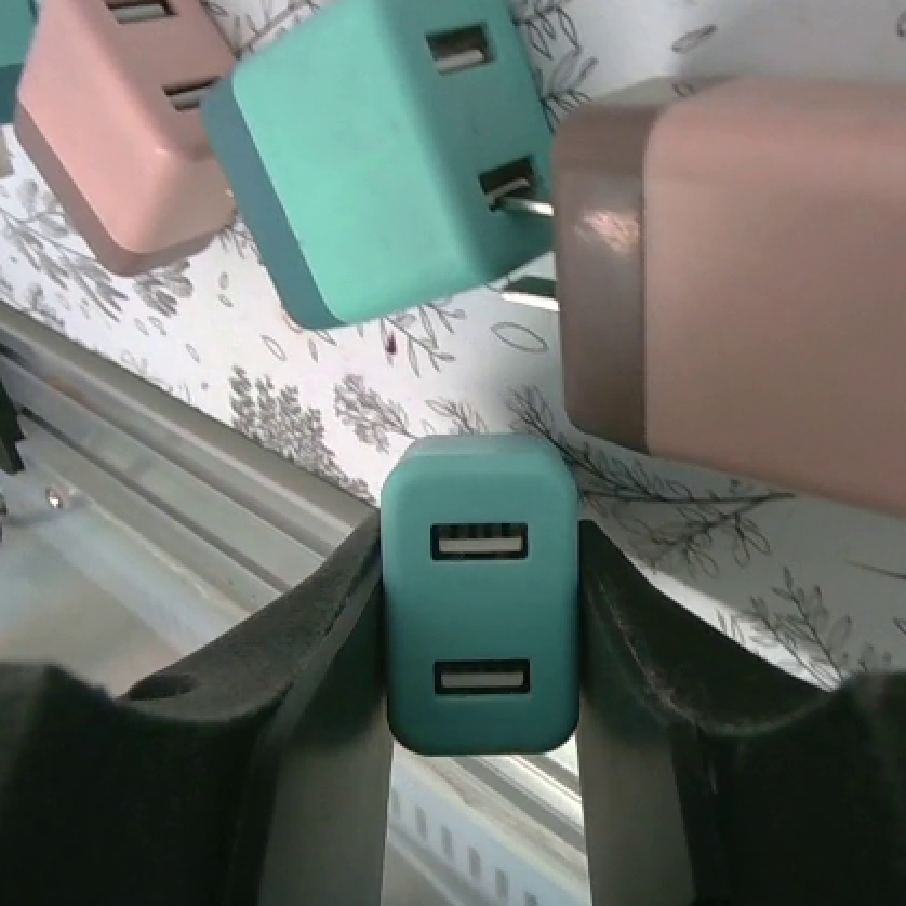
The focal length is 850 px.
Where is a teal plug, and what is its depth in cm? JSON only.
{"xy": [481, 511], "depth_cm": 10.9}
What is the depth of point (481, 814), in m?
0.240
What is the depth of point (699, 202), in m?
0.082
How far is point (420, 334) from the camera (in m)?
0.162
